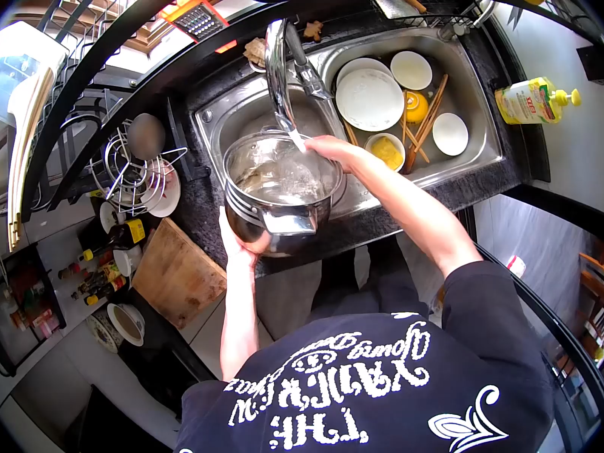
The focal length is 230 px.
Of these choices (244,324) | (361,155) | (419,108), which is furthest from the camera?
(419,108)

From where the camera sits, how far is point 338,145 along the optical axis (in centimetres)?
40.3

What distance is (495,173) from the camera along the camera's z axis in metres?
0.464

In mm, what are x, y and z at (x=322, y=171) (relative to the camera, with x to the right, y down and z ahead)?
(46, -122, 511)

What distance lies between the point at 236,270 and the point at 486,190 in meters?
0.669

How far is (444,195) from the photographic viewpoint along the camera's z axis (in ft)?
1.684

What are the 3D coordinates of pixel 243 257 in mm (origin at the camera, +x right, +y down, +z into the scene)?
(-124, 65, 483)

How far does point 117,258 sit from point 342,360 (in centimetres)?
81.8

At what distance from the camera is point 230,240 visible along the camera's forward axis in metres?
0.480

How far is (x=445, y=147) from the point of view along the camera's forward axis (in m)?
0.567

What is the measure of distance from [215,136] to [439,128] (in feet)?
2.126

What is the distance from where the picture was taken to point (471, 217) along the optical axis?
4.160ft

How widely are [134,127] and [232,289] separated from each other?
0.520 metres

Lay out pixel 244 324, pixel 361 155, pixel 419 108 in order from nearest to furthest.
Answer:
pixel 361 155 → pixel 244 324 → pixel 419 108

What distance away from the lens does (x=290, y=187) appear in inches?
21.93

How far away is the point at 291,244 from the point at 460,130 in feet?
1.995

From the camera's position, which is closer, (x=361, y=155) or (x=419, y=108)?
(x=361, y=155)

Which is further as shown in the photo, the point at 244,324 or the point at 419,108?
the point at 419,108

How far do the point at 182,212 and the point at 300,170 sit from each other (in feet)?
1.243

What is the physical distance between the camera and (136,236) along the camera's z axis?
0.618m

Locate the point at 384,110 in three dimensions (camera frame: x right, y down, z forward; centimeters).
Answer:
(24.5, -34.3, 60.1)

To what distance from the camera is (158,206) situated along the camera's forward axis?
62.0 centimetres
